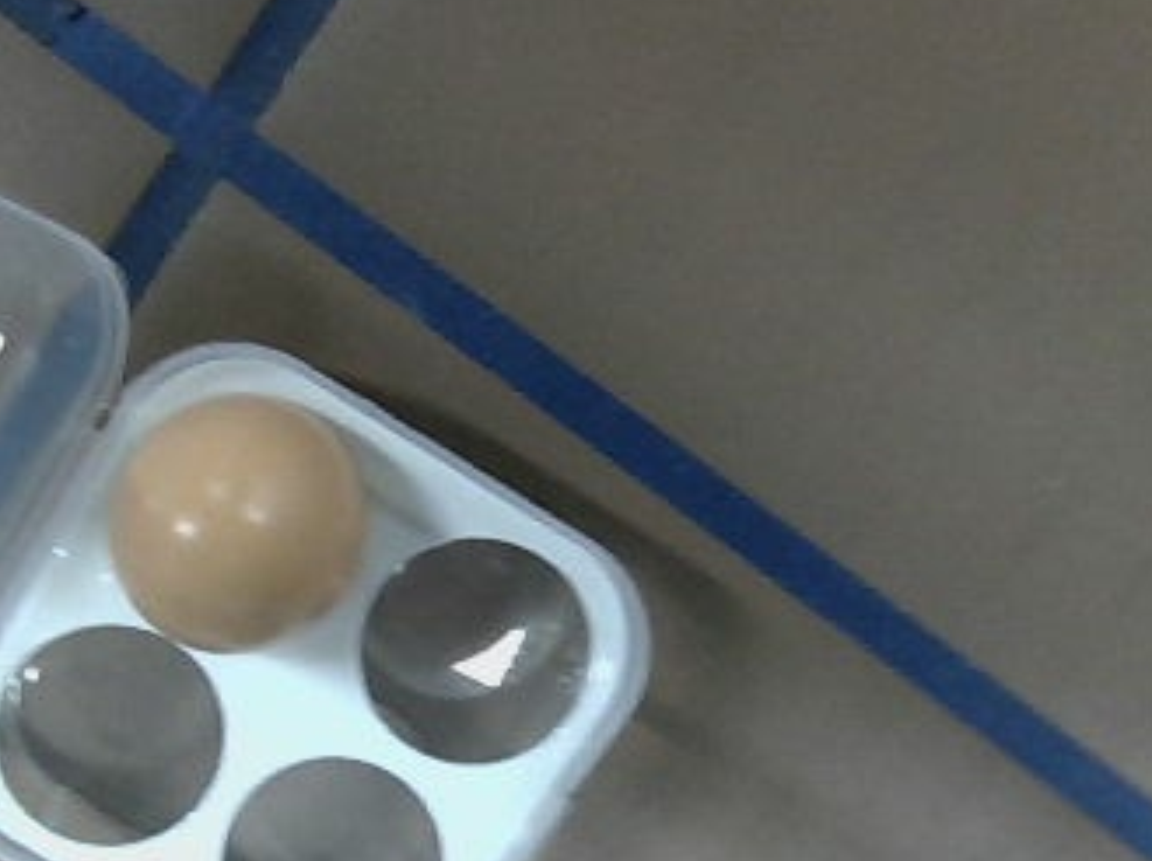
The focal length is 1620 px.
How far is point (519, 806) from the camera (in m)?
0.290
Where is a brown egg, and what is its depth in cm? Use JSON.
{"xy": [236, 516], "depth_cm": 25.3}
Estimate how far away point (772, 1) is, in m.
0.286
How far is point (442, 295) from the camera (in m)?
0.298
